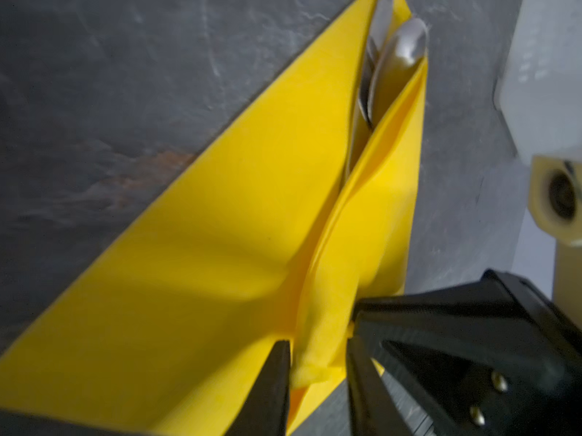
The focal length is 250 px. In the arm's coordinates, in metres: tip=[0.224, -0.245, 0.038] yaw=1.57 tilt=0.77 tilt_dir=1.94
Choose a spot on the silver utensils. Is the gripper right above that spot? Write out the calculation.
Silver utensils: pixel (407, 40)
Where the gripper would land: (295, 342)
Offset right in the picture ~ 0.056 m
Offset up in the picture ~ 0.117 m
Picture right, in the arm's axes = (cos(yaw), sin(yaw)) = (cos(1.57), sin(1.57)) = (0.001, 1.000)
Picture up, in the arm's axes = (-sin(yaw), cos(yaw)) = (-1.000, 0.001)
Move = offset right * picture right + offset up * picture up = 0.056 * (0.001, 1.000) + 0.117 * (-1.000, 0.001) = (-0.117, 0.056) m
New position = tip + move = (0.224, -0.245) + (-0.117, 0.056) = (0.107, -0.189) m
Distance to move = sqrt((-0.117)**2 + 0.056**2) = 0.130 m
Lined up (within 0.02 m)? 0.130 >= 0.02, so no
